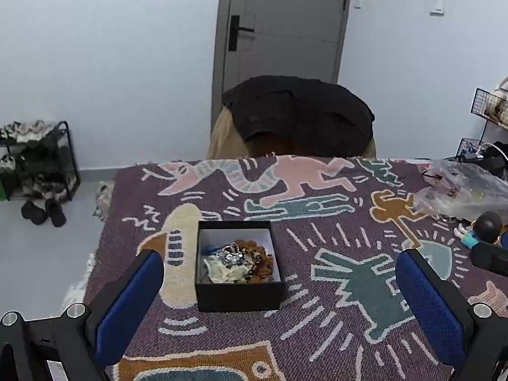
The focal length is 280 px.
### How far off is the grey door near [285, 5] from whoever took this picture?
approx. 1576 millimetres

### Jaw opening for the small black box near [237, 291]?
approx. 108 millimetres

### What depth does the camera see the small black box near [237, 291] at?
approx. 295 millimetres

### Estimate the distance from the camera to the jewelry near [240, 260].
approx. 353 millimetres

